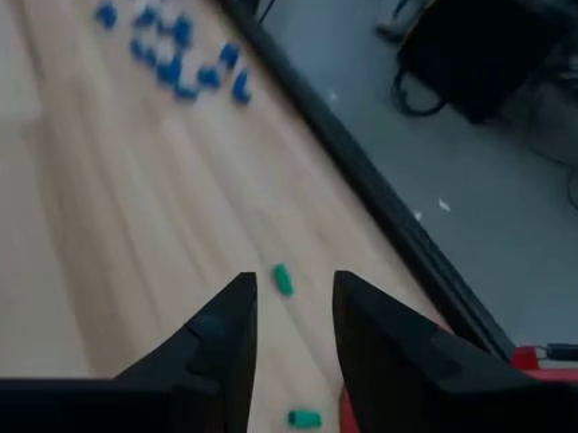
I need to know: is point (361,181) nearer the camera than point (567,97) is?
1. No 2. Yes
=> 2
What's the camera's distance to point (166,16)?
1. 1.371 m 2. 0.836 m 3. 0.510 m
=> 3
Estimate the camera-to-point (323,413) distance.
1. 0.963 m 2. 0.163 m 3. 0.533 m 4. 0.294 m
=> 4
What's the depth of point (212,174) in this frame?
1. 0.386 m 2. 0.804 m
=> 1
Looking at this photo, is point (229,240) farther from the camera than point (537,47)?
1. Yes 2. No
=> 2
